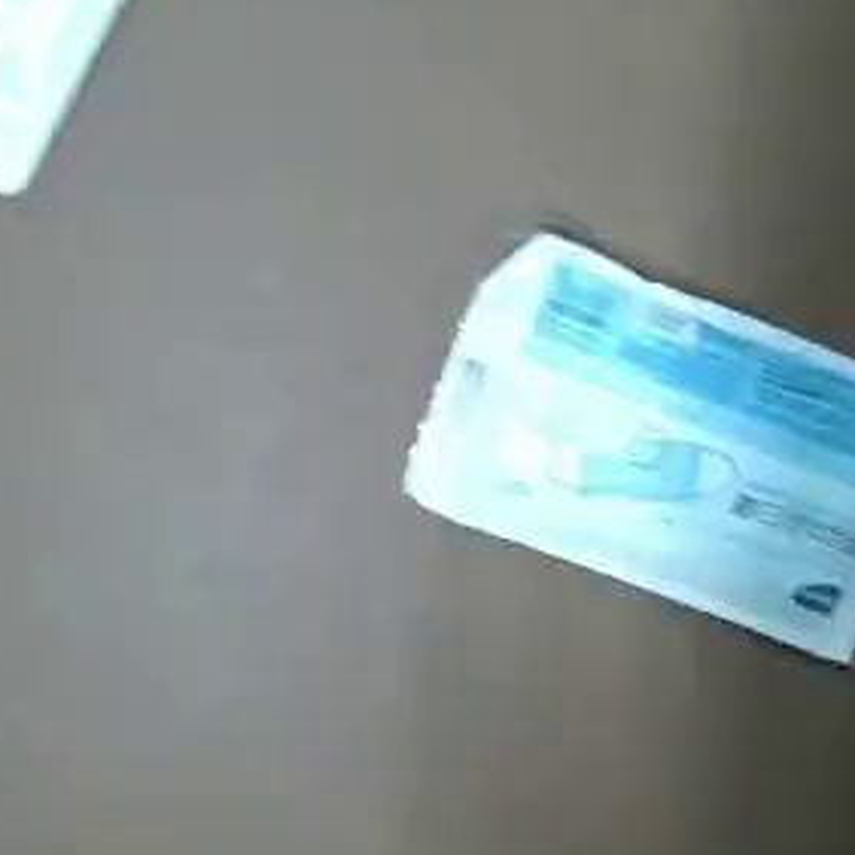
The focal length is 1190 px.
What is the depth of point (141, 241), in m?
0.567
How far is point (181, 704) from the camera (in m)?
0.635
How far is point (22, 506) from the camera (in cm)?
60.7
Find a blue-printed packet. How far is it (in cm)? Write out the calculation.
Position in the image: (625, 427)
Edge pixels: (628, 581), (735, 316)
Span in pixels = √((735 - 628)² + (581 - 316)²) = 286 px
Actual span ≈ 13.9 cm
Depth = focal length × actual span / span in pixels = 1190 × 13.9 / 286 = 57.8 cm
